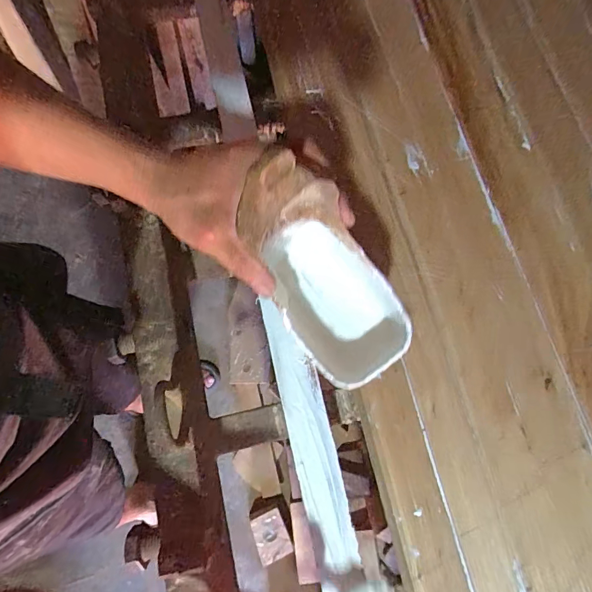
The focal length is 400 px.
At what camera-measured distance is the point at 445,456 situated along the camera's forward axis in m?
0.507

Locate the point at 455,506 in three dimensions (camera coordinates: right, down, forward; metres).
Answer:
(0.196, 0.259, 0.492)

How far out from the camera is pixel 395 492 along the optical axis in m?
0.495

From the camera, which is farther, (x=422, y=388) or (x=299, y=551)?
(x=299, y=551)

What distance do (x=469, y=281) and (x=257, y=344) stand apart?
30.88 inches

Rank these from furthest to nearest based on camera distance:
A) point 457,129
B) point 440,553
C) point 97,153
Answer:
point 457,129, point 440,553, point 97,153

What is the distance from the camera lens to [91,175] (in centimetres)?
30.7

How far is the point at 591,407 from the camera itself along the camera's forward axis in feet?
1.751

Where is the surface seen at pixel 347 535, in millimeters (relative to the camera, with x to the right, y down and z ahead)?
(58, 272, 454)

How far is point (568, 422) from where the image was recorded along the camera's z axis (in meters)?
0.519

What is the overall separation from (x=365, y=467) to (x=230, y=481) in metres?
0.407

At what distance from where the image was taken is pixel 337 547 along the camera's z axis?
45.0cm

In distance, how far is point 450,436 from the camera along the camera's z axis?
51.5 cm

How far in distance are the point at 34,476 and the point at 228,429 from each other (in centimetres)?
22.9

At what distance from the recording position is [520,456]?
504 millimetres

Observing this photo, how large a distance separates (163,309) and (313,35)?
28.63 inches

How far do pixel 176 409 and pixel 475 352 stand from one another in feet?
1.307

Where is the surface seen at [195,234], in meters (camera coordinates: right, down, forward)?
(-0.074, -0.045, 0.295)

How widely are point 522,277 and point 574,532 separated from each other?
329mm

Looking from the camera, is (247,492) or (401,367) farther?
(247,492)

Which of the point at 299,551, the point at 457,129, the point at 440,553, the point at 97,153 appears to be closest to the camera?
the point at 97,153

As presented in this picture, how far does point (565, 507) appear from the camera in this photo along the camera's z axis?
48.6 centimetres

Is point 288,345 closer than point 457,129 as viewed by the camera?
Yes
